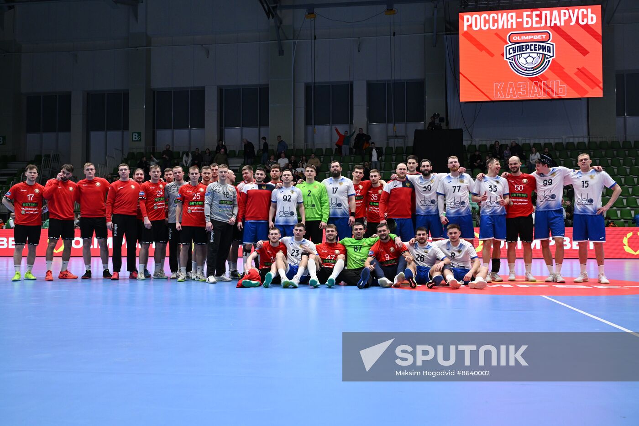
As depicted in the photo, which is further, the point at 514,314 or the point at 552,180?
the point at 552,180

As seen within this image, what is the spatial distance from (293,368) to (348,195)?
6861 mm

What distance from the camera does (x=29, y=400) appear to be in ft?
10.7

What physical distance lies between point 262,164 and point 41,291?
16.0 metres

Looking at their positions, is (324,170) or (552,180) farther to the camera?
(324,170)

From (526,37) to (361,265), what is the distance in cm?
1442

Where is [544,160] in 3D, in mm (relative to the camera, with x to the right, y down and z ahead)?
(4224, -986, 10055)

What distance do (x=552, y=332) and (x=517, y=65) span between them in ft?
57.0

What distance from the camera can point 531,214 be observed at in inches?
401

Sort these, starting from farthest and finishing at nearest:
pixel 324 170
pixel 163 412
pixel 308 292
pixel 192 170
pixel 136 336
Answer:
pixel 324 170 → pixel 192 170 → pixel 308 292 → pixel 136 336 → pixel 163 412

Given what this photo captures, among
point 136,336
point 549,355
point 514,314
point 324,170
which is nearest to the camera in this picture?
point 549,355

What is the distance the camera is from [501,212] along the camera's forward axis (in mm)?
10148

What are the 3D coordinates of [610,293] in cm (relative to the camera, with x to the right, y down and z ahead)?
(447, 124, 823)

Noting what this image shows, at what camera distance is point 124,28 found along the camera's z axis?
2738 centimetres

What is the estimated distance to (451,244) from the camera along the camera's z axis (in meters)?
9.35

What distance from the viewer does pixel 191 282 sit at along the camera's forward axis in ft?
33.1

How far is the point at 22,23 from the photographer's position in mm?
28172

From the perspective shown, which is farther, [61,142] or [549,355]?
[61,142]

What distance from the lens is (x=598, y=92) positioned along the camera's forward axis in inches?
789

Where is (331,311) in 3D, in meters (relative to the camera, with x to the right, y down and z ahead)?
(0.14, 1.19, 6.49)

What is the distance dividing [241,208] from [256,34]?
18.3 metres

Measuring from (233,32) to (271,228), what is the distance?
64.0ft

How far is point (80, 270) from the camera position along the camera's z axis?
13.1 metres
